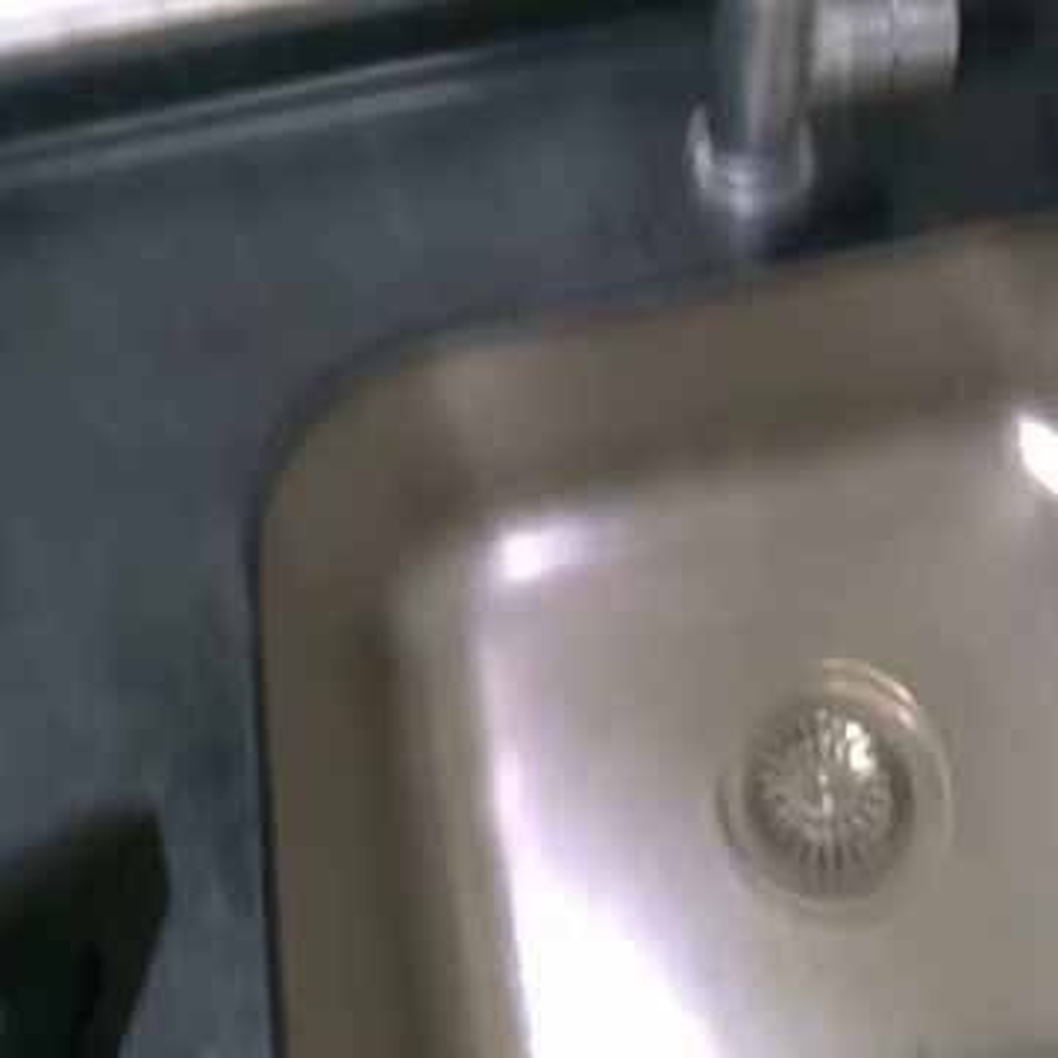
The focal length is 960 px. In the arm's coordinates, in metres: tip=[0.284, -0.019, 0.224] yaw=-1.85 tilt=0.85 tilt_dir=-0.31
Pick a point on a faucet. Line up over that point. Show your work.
Faucet: at (797, 92)
Where the gripper would land: (663, 795)
Error right in the image ≈ 0.043 m
Error up in the image ≈ 0.220 m
Image right, in the arm's axes = (cos(yaw), sin(yaw)) = (cos(-1.85), sin(-1.85)) = (-0.276, -0.961)
Image up, in the arm's axes = (-sin(yaw), cos(yaw)) = (0.961, -0.276)
Move = error right · image right + error up · image up = 0.043 · (-0.276, -0.961) + 0.220 · (0.961, -0.276) = (0.200, -0.102) m
Target = tip + move = (0.284, -0.019) + (0.200, -0.102) = (0.484, -0.121) m
Length of the move = √(0.200² + (-0.102)²) = 0.225 m
Lined up before the move (within 0.02 m)? 0.225 ≥ 0.02, so no
